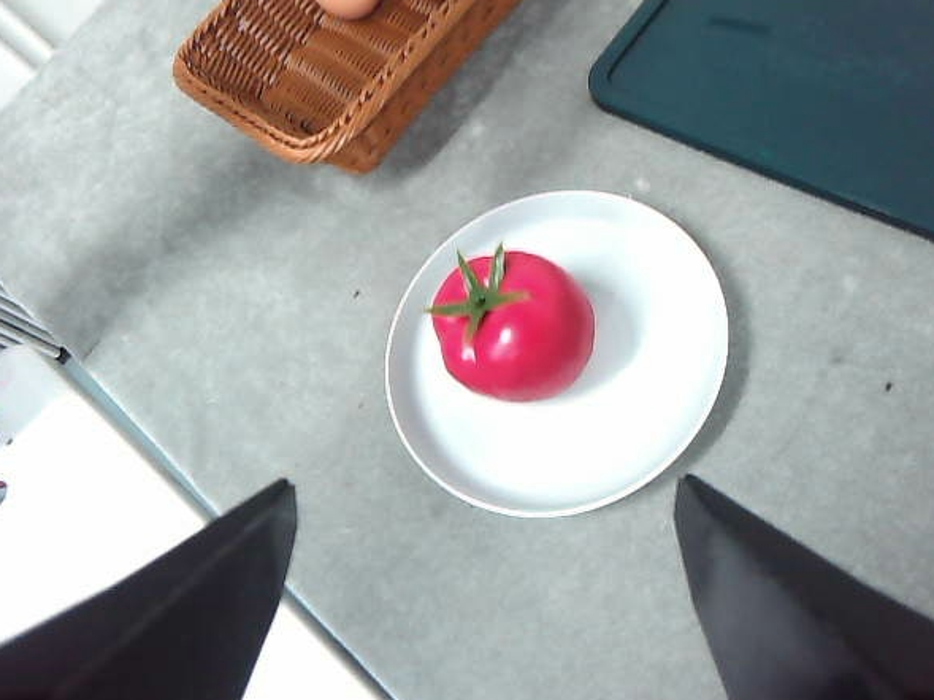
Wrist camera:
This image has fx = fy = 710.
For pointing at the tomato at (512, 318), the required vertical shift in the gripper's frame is down.
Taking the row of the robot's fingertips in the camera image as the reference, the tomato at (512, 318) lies above it.
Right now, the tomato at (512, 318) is 21.6cm from the gripper tips.
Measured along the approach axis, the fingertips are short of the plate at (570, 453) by 21.3cm.
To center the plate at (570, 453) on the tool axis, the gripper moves 4.3cm to the right and 11.9cm down.
